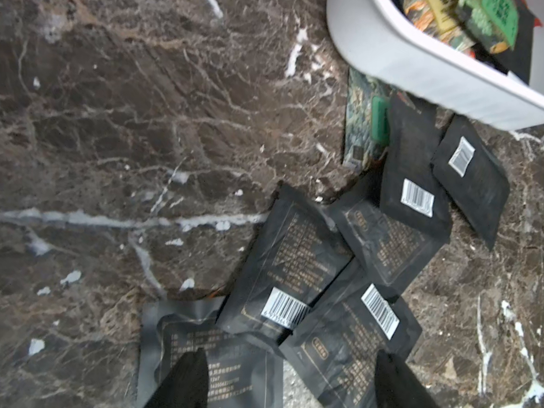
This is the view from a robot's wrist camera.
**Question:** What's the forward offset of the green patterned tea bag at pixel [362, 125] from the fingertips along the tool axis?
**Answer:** Approx. 16.1 cm.

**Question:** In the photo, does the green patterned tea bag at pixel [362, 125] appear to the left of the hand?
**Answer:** No

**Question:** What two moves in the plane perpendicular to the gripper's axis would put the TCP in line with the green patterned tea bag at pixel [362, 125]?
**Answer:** Right 4.6 cm and up 2.8 cm.

